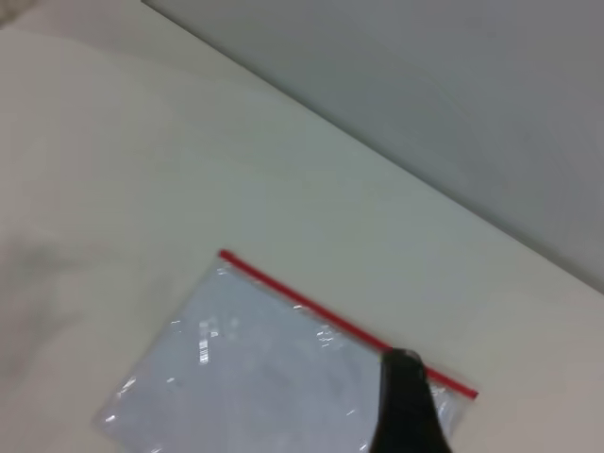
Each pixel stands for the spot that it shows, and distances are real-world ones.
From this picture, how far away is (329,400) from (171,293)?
8.46 inches

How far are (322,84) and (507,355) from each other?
0.39 m

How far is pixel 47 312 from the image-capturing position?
656 mm

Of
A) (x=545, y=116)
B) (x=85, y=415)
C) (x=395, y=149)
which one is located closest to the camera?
(x=545, y=116)

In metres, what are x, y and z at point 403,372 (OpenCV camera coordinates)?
(0.021, 0.028, 0.116)

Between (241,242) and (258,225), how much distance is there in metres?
0.03

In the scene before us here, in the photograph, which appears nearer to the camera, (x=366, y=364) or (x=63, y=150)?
(x=366, y=364)

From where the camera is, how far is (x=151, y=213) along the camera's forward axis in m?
0.71

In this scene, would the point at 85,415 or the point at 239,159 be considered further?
the point at 239,159

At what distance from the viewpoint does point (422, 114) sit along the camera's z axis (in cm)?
63.7

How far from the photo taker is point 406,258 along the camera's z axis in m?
0.66

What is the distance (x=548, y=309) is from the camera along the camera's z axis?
24.57 inches

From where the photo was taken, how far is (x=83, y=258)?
68.4 cm

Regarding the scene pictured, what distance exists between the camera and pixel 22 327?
64.9 cm

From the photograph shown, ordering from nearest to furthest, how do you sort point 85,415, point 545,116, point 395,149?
point 545,116 < point 85,415 < point 395,149

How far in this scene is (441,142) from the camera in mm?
652

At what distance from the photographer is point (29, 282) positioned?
674mm

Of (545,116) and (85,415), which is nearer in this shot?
(545,116)

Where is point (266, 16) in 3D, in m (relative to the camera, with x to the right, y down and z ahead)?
(-0.036, -0.258, 0.693)

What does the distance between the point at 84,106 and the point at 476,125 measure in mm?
518

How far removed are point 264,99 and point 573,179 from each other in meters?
0.40

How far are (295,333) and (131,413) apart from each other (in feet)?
0.62

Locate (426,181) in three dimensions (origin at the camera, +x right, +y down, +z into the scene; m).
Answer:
(0.163, -0.063, 0.726)
